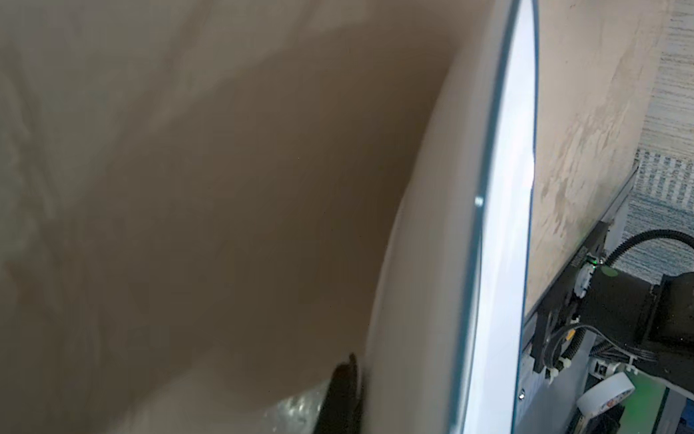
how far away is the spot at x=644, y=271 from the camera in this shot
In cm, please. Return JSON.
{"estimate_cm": 70.4}
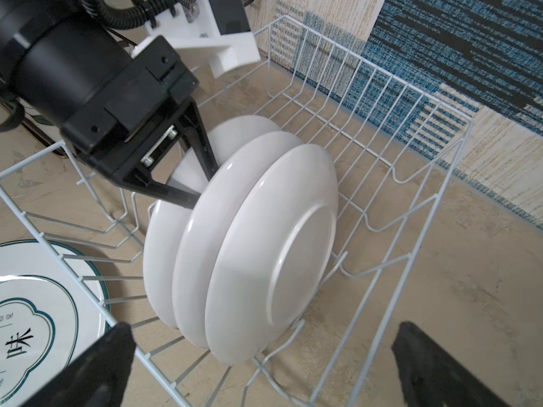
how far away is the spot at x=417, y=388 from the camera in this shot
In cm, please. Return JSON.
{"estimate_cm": 8.6}
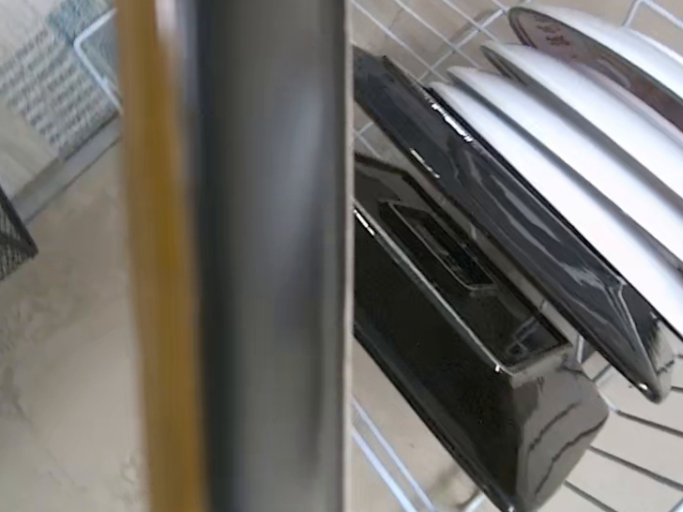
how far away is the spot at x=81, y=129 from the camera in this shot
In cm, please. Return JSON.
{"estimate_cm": 57.2}
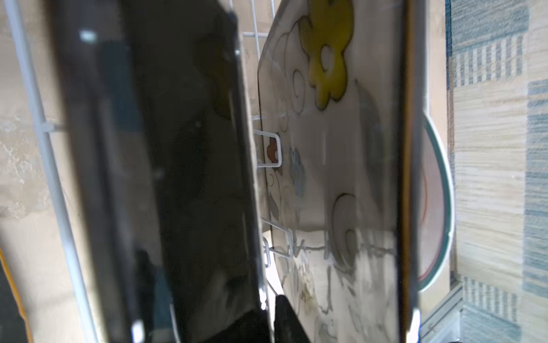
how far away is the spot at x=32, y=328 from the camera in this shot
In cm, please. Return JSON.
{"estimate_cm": 16.8}
